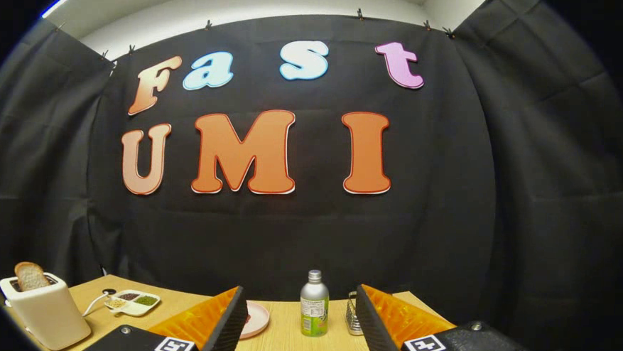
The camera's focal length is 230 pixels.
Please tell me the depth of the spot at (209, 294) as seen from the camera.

735 millimeters.

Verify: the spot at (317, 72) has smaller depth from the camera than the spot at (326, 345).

No.

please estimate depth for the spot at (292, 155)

770 millimeters.

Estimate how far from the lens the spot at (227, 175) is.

777 millimeters.

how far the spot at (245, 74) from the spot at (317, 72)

284 millimeters.

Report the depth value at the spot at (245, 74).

830 millimeters.

